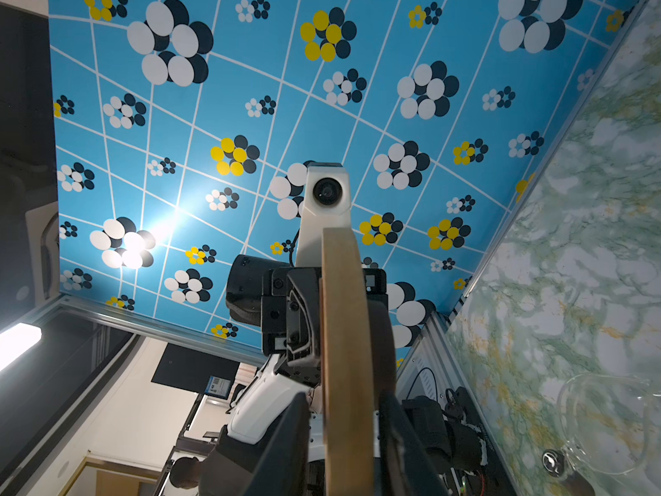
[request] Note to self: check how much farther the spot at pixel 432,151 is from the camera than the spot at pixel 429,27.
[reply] Around 3.4 in
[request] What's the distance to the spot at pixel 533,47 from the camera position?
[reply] Around 20.5 in
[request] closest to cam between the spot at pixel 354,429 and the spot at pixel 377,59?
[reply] The spot at pixel 354,429
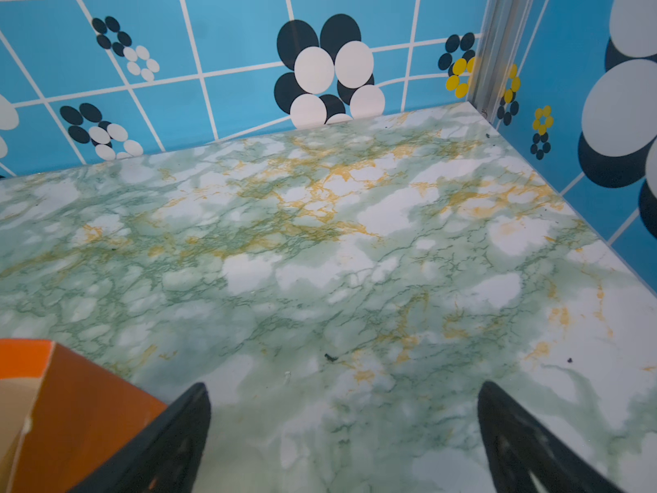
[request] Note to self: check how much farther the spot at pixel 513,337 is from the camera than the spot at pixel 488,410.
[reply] Around 3.9 in
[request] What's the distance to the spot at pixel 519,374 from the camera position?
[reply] Around 6.8 in
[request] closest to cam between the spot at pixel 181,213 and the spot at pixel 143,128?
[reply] The spot at pixel 181,213
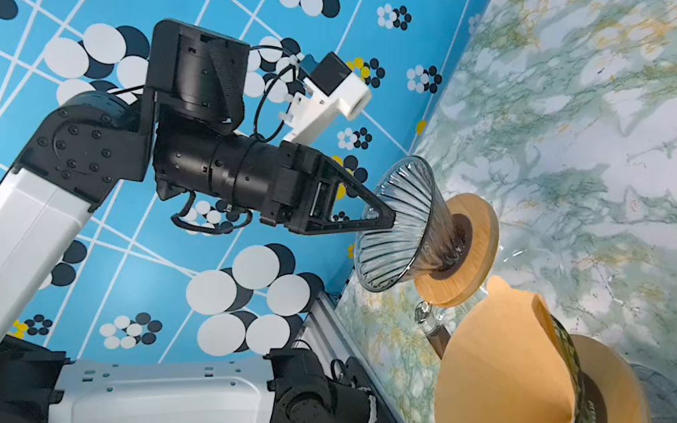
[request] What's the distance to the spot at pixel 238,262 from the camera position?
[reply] Around 32.7 in
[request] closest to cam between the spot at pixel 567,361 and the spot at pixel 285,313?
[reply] The spot at pixel 567,361
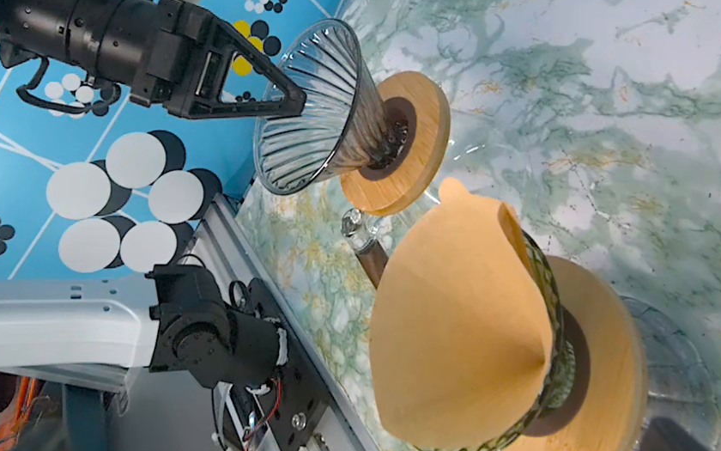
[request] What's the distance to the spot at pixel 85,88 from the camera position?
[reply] Around 28.4 in
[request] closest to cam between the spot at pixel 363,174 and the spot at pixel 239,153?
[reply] The spot at pixel 363,174
